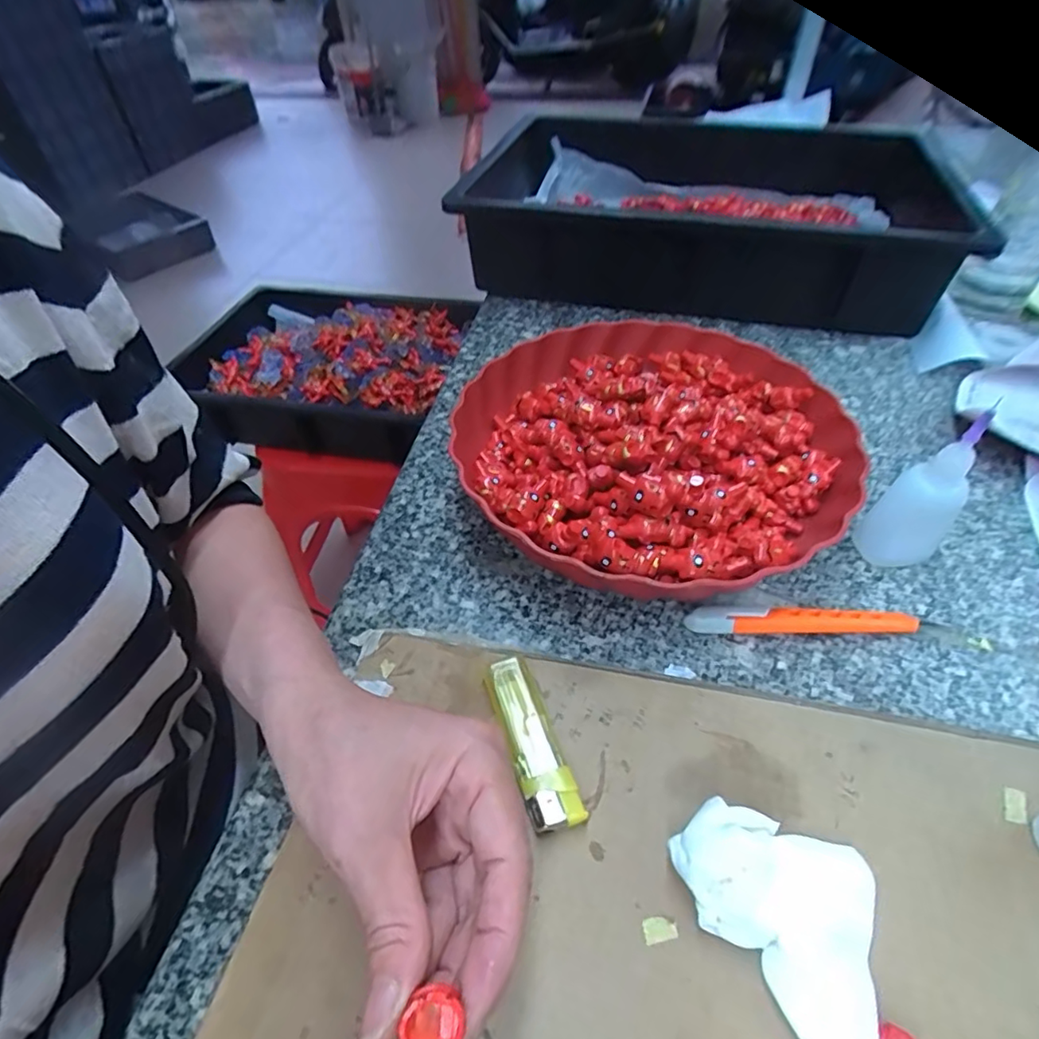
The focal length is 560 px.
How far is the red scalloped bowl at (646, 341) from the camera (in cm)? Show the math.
Edge pixels: (448, 445), (866, 481)
Actual size across the line of sight ≈ 27.2 cm
Size in pixels = sqrt((866 - 448)^2 + (481 - 445)^2) = 420 px
Distance from the camera = focal length * actual size / size in pixels = 560 * 27.2 / 420 = 36.3 cm
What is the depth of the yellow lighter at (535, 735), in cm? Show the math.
Edge pixels: (498, 660), (563, 828)
Actual size across the line of sight ≈ 8.3 cm
Size in pixels = sqrt((563 - 498)^2 + (828 - 660)^2) = 180 px
Distance from the camera = focal length * actual size / size in pixels = 560 * 8.3 / 180 = 25.8 cm
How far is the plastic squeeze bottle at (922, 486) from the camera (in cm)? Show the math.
Edge pixels: (995, 408), (862, 558)
Actual size across the line of sight ≈ 11.0 cm
Size in pixels = sqrt((995 - 862)^2 + (558 - 408)^2) = 200 px
Distance from the camera = focal length * actual size / size in pixels = 560 * 11.0 / 200 = 30.8 cm
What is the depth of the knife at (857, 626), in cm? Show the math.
Edge pixels: (682, 622), (988, 639)
Actual size across the line of sight ≈ 16.5 cm
Size in pixels = sqrt((988 - 682)^2 + (639 - 622)^2) = 306 px
Distance from the camera = focal length * actual size / size in pixels = 560 * 16.5 / 306 = 30.2 cm
